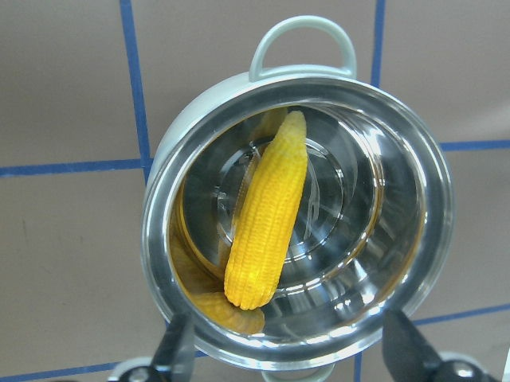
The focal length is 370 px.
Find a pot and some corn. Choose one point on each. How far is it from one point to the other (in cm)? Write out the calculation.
Pot: at (367, 252), depth ≈ 34.2 cm
Corn: at (264, 226), depth ≈ 30.5 cm
Gap in the image plane ≈ 10.0 cm
Depth gap = 34.2 - 30.5 = 3.7 cm
Straight-line distance = √(gap in the image plane² + depth gap²) = √(10.0² + 3.7²) = 10.7 cm
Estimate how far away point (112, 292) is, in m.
0.397
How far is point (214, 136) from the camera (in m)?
0.238
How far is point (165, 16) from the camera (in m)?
0.324
